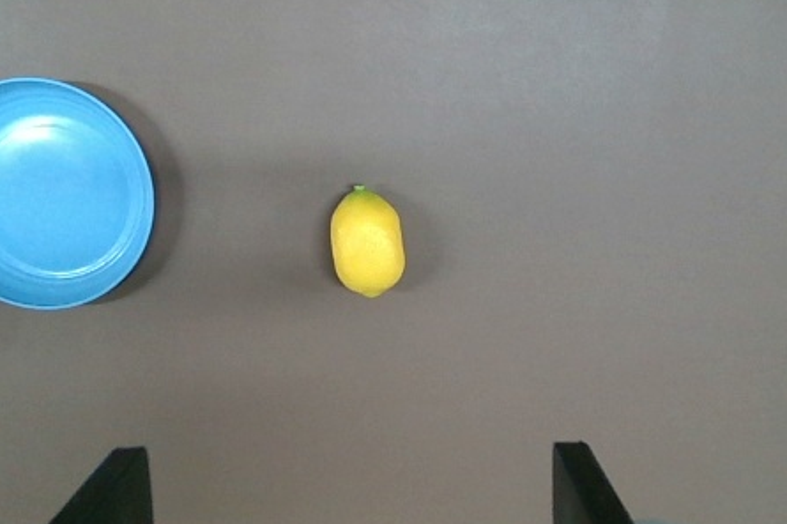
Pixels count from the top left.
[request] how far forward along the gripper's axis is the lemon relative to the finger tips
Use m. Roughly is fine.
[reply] 0.38 metres
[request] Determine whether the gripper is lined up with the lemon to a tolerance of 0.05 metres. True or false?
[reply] true
